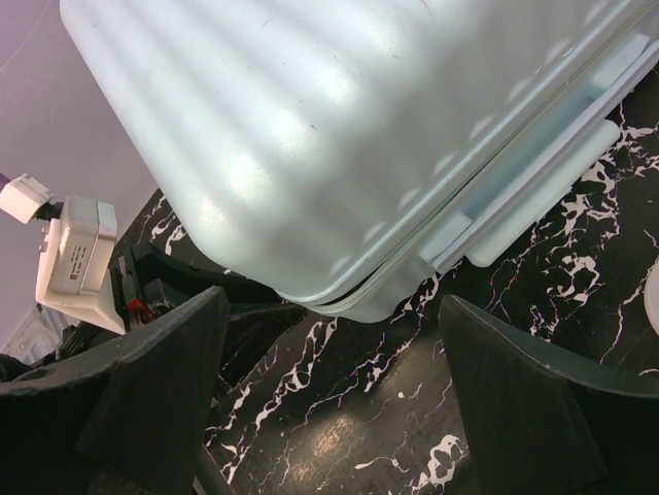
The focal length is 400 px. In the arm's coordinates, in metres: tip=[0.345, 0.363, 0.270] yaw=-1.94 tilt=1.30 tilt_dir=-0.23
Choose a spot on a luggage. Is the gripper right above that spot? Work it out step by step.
Luggage: pixel (340, 149)
Going straight down, the gripper lands at: (453, 371)
Gap right in the picture ≈ -0.002 m
Gap up in the picture ≈ 0.081 m
Picture right, in the arm's axes = (cos(yaw), sin(yaw)) = (cos(-1.94), sin(-1.94)) = (-0.361, -0.933)
Picture up, in the arm's axes = (-sin(yaw), cos(yaw)) = (0.933, -0.361)
Move = gap right × picture right + gap up × picture up = -0.002 × (-0.361, -0.933) + 0.081 × (0.933, -0.361) = (0.076, -0.027) m
Goal = tip + move = (0.345, 0.363) + (0.076, -0.027) = (0.421, 0.336) m
Distance to move = √(0.076² + (-0.027)²) = 0.081 m
Lined up (within 0.02 m)? 0.081 ≥ 0.02, so no
